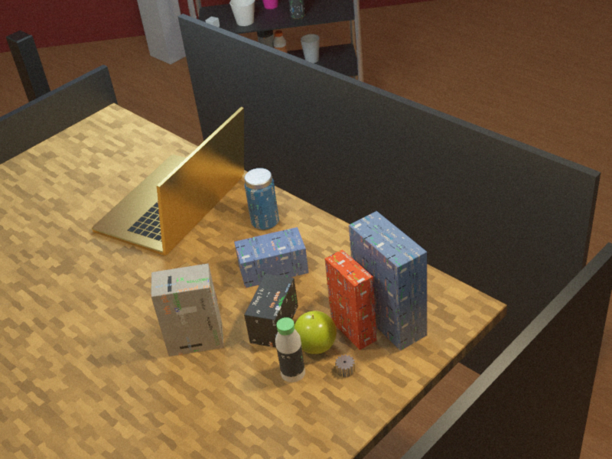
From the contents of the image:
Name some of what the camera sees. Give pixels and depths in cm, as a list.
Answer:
- box (271, 256): 168.9 cm

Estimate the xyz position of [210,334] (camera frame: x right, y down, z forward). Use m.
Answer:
(-0.179, 0.198, 1.576)

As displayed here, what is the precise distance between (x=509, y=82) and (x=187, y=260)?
2098 millimetres

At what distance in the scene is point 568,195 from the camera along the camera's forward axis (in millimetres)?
1747

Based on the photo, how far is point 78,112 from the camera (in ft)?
7.492

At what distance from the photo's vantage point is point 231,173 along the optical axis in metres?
1.958

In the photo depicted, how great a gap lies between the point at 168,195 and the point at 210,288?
299 millimetres

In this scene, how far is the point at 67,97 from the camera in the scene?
224.0 cm

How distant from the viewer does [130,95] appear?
3.683 meters

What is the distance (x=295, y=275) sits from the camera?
1736mm

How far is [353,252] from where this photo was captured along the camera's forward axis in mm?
1551

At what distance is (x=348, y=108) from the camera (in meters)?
2.102

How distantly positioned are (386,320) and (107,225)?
725 millimetres

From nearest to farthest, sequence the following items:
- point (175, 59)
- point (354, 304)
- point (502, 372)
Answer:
point (502, 372), point (354, 304), point (175, 59)

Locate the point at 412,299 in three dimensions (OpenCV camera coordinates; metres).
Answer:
(0.190, 0.125, 1.492)

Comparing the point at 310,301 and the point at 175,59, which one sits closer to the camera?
the point at 310,301

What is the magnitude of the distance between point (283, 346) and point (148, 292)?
1.335 ft

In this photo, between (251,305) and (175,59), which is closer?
(251,305)
